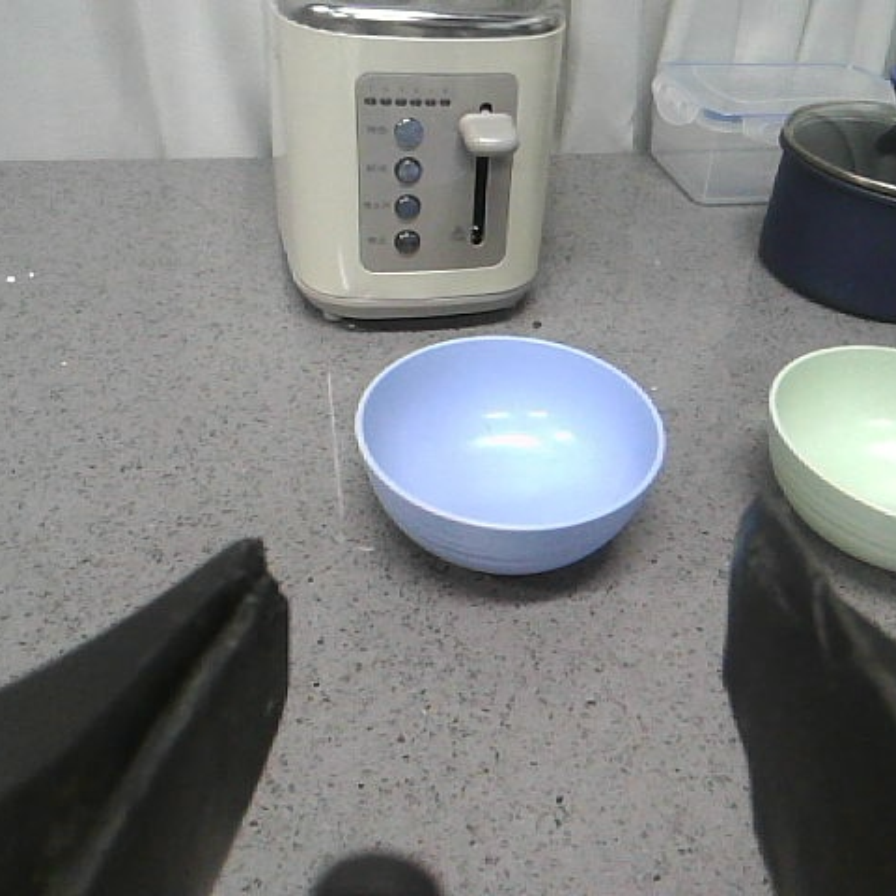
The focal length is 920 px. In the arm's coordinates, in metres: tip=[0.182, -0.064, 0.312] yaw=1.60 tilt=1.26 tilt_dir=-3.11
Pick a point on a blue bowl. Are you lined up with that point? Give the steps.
Blue bowl: at (512, 448)
Spot straight below the gripper: below the image
Offset right in the image ≈ 0.004 m
Offset up in the image ≈ 0.274 m
Image right, in the arm's axes = (cos(yaw), sin(yaw)) = (cos(1.60), sin(1.60)) = (-0.029, 1.000)
Image up, in the arm's axes = (-sin(yaw), cos(yaw)) = (-1.000, -0.029)
Move = offset right * image right + offset up * image up = 0.004 * (-0.029, 1.000) + 0.274 * (-1.000, -0.029) = (-0.274, -0.004) m
New position = tip + move = (0.182, -0.064) + (-0.274, -0.004) = (-0.092, -0.068) m
Distance to move = sqrt((-0.274)^2 + (-0.004)^2) = 0.274 m
Lined up (within 0.02 m)? 0.274 >= 0.02, so no
